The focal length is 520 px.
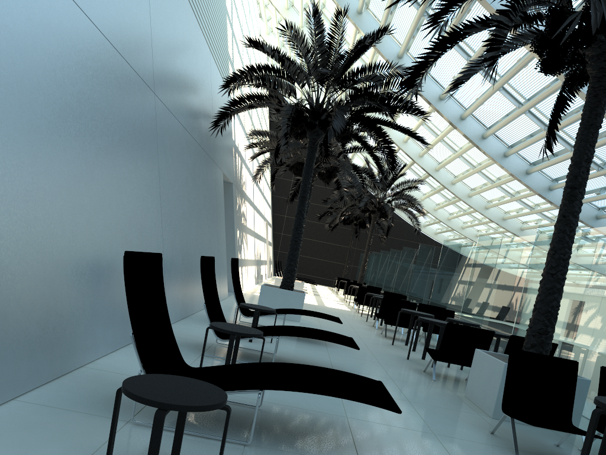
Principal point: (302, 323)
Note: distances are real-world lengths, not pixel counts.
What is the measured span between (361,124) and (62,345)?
29.4 feet

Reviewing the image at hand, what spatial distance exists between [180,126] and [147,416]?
6489 mm

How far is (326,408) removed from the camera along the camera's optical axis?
16.1 ft

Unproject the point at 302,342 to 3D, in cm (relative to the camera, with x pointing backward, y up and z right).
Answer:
(-869, -31, 0)

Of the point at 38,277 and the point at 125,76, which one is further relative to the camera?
the point at 125,76

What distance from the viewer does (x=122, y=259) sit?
576 centimetres

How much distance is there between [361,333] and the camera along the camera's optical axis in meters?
11.7

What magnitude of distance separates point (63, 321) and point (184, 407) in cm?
234

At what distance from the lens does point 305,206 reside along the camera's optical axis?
11.7m

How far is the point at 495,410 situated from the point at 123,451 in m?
4.27

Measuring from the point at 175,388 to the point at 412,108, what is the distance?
10214mm

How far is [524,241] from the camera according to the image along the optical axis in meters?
10.0

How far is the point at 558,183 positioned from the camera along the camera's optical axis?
1679 cm

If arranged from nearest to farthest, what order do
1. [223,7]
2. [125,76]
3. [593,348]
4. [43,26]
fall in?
[43,26] → [125,76] → [593,348] → [223,7]

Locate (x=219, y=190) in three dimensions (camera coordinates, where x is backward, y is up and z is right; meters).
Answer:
(-12.78, 3.29, -2.07)

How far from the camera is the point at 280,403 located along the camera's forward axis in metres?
4.76

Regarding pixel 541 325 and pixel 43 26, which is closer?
pixel 43 26

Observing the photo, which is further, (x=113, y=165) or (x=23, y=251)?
(x=113, y=165)

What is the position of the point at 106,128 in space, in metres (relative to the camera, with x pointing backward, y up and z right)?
(-5.40, 2.04, -2.05)

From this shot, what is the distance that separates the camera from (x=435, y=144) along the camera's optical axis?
819 inches

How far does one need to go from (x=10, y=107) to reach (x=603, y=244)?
7.36 metres

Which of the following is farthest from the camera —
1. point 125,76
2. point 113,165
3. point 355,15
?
point 355,15

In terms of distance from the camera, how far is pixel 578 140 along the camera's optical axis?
6.07 m
